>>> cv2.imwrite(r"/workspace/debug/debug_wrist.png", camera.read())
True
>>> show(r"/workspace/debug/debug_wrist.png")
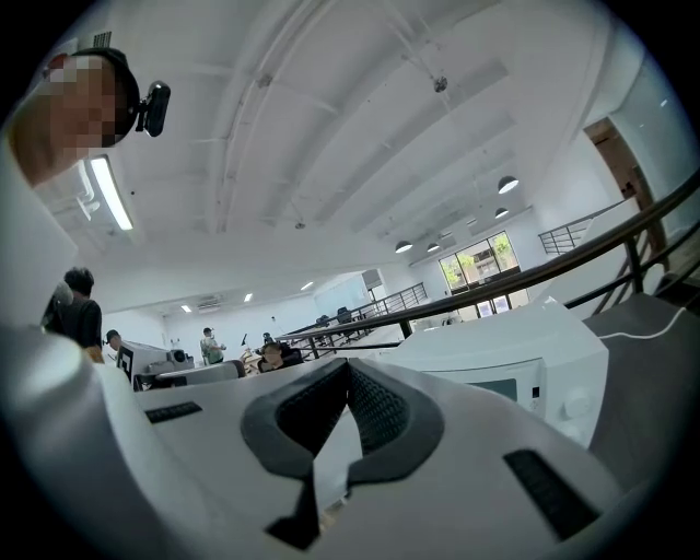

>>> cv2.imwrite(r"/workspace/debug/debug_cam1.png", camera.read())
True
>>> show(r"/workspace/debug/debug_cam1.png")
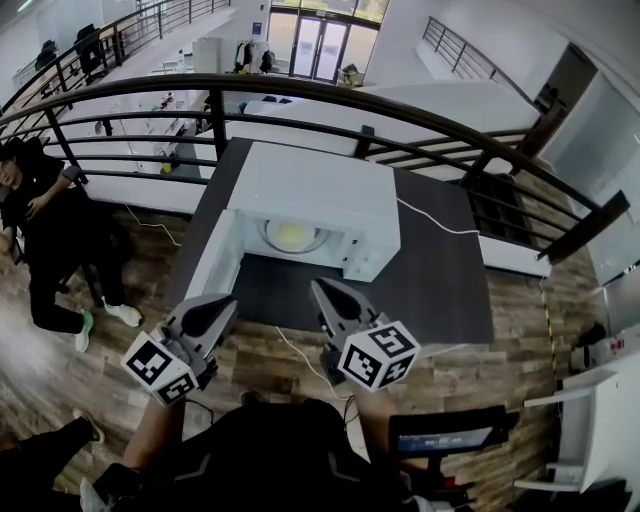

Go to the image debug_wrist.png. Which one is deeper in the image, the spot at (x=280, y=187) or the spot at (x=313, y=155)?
the spot at (x=280, y=187)
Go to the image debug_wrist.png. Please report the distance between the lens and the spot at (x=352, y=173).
3.37 m
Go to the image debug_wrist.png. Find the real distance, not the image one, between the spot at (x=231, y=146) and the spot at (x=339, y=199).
2.89 m
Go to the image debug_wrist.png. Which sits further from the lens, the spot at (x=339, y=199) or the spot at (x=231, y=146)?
the spot at (x=339, y=199)
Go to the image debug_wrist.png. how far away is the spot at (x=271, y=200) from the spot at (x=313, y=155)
1.43 m
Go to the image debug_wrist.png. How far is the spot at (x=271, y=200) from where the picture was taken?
3.30 m
